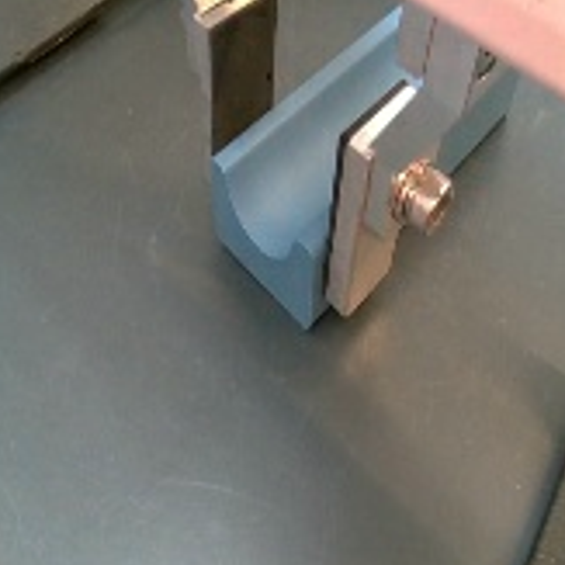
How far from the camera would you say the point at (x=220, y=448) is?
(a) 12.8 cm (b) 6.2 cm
(a) 12.8 cm

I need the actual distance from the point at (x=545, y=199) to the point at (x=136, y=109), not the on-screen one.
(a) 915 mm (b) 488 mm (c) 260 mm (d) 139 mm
(d) 139 mm

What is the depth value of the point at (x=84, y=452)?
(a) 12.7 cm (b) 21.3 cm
(a) 12.7 cm

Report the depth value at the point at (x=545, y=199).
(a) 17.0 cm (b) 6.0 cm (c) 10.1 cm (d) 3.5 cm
(a) 17.0 cm

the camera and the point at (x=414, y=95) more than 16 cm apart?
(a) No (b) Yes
(a) No

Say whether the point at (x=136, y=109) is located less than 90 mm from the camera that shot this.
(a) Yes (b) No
(b) No

